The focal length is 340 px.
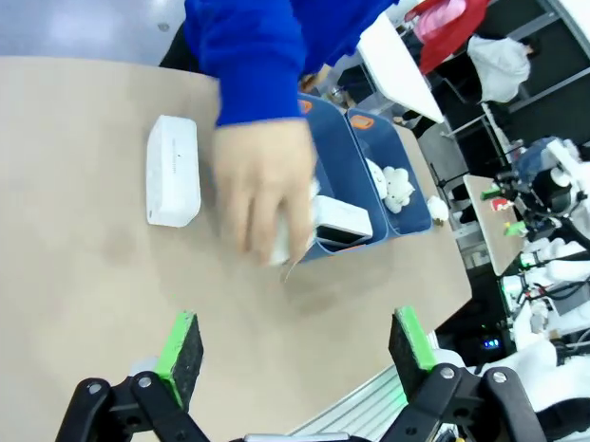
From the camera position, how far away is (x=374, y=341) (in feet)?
2.000

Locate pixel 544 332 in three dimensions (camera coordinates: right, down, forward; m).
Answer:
(1.896, 0.838, 2.030)

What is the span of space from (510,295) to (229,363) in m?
1.828

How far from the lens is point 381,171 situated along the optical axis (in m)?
0.815

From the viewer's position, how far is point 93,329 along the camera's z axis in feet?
1.050

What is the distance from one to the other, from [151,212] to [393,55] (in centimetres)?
138.0

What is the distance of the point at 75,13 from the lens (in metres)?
1.324

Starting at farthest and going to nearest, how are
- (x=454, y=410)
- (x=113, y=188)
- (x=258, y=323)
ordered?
(x=258, y=323) > (x=113, y=188) > (x=454, y=410)

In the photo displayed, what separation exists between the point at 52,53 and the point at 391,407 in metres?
1.935

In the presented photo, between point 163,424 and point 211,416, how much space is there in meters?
0.355

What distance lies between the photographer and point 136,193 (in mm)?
411

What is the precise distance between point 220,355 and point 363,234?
29.7cm

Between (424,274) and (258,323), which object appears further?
(424,274)

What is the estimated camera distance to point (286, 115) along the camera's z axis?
0.320 metres

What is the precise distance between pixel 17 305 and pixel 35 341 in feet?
0.140

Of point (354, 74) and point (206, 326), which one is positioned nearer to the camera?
point (206, 326)

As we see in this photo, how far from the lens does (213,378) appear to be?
391 mm

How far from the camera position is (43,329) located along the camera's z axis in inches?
11.10

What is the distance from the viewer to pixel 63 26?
4.123 ft

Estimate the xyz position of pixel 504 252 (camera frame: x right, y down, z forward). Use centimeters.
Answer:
(129.0, 19.1, 184.2)

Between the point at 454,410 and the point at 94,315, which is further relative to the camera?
the point at 94,315

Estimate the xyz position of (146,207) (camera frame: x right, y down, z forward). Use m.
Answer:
(-0.190, -0.018, 0.414)

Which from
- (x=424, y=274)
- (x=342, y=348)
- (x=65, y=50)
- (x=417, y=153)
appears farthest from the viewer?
(x=65, y=50)
